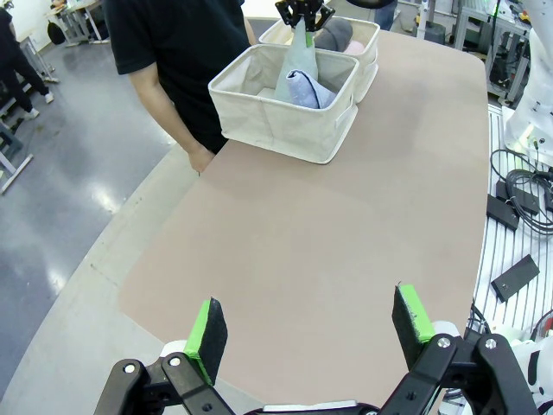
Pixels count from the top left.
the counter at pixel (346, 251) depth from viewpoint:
54 cm.
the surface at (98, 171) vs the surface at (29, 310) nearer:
The surface at (29, 310).
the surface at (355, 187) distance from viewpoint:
61 cm.
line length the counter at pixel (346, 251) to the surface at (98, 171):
210 cm.
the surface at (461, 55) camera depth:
87 cm.
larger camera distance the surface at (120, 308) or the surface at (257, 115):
The surface at (257, 115).
